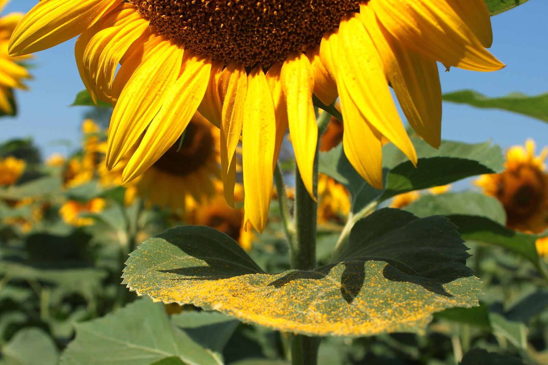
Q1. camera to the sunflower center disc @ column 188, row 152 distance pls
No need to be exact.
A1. Roughly 79 cm

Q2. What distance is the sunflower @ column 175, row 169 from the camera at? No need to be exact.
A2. Roughly 80 cm

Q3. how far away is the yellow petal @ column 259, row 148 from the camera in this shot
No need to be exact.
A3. Roughly 31 cm

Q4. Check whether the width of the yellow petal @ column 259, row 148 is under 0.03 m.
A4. Yes

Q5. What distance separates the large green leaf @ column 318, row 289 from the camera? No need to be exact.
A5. Roughly 29 cm

